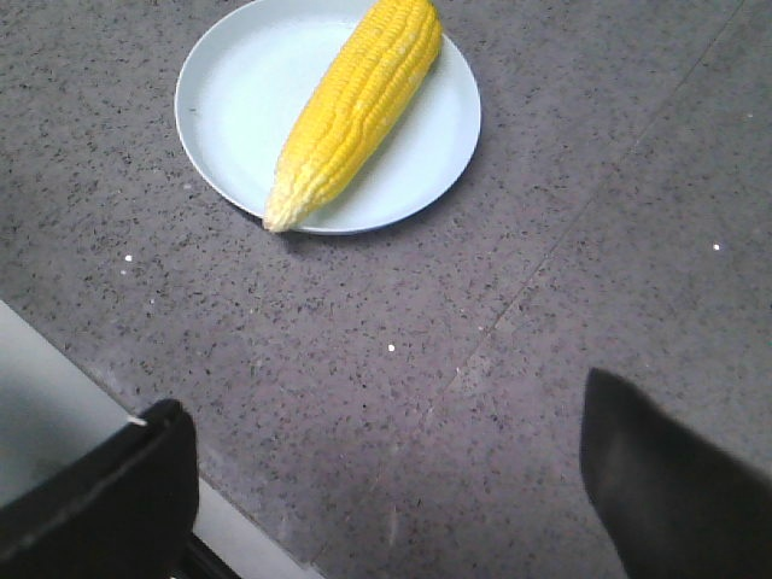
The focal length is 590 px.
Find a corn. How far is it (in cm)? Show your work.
Pixel: (379, 69)
Opposite edges: (314, 92), (383, 137)
Span in pixels = √((383 − 314)² + (137 − 92)²) = 82 px
True span ≈ 4.6 cm
Distance = focal length × true span ÷ span in pixels = 590 × 4.6 ÷ 82 = 33.1 cm
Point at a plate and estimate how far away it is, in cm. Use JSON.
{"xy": [250, 75], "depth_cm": 39.0}
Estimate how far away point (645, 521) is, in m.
0.094
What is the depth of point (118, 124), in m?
0.366
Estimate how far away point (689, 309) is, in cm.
34.9
